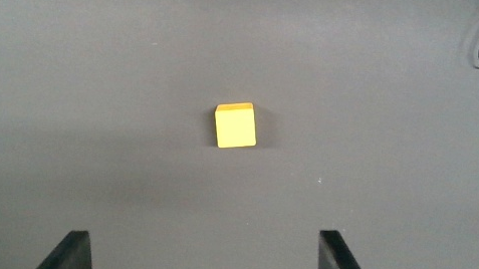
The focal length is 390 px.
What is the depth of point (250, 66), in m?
0.544
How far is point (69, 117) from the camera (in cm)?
56.5
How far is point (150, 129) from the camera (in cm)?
56.4
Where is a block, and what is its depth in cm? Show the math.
Pixel: (234, 117)
Edge pixels: (215, 126), (255, 124)
Size in pixels = √((255 − 215)² + (126 − 124)²) = 40 px
Actual size ≈ 5.0 cm
Depth = focal length × actual size / size in pixels = 390 × 5.0 / 40 = 48.8 cm
